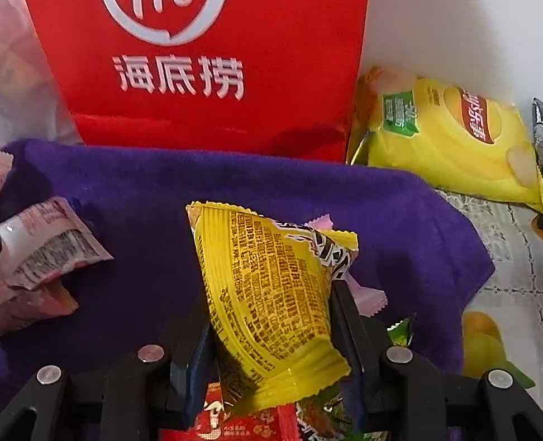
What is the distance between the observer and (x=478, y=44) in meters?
0.249

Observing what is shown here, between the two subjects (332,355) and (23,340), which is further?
(23,340)

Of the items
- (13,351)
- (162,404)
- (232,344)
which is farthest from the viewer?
(13,351)

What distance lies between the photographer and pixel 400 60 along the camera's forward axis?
0.919ft

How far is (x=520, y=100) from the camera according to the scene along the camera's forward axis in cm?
27.8

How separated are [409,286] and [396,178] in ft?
0.235

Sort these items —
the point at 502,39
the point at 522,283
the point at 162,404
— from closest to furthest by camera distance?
the point at 162,404 → the point at 522,283 → the point at 502,39

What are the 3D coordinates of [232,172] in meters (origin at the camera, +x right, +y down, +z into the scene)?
(-0.026, -0.033, 0.230)

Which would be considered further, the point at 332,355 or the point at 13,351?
the point at 13,351

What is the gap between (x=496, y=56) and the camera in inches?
9.92

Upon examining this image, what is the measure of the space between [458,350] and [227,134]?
0.629 feet

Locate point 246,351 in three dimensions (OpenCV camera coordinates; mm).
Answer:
(-7, 34, 84)

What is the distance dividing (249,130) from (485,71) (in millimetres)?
245

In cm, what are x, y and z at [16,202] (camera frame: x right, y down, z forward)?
(-21.1, -1.1, 22.7)

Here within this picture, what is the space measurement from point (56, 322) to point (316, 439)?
17.2cm

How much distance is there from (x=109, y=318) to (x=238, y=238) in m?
0.140

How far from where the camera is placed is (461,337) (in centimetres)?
15.0

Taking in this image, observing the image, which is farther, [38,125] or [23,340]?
[38,125]

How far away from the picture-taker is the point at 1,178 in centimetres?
15.6

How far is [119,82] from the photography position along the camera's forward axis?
0.210 m

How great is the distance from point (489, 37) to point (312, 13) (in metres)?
0.215

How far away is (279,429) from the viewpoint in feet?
0.443

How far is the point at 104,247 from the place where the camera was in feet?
0.728
